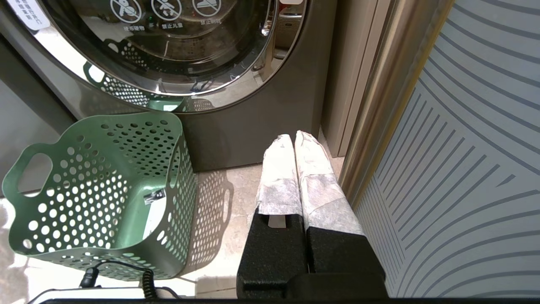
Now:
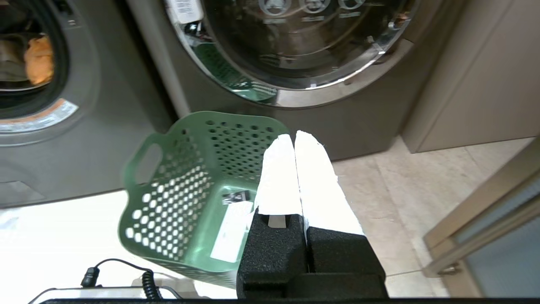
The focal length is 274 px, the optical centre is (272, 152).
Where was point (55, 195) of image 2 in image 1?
out of view
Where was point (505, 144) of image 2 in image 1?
hidden
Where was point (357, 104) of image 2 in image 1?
[254, 108]
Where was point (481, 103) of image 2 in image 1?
hidden
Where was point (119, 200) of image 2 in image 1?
hidden
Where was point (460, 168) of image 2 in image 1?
hidden
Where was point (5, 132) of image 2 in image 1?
out of view
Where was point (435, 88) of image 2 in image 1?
[338, 93]
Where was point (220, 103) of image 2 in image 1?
[111, 107]
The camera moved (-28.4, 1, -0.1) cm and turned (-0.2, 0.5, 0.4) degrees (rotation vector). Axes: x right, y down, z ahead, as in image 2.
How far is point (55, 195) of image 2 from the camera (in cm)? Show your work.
In image 1: out of view, so can't triangulate
Estimated depth: about 87.0 cm
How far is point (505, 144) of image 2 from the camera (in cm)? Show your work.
In image 1: hidden, so can't triangulate
Estimated depth: about 98.6 cm
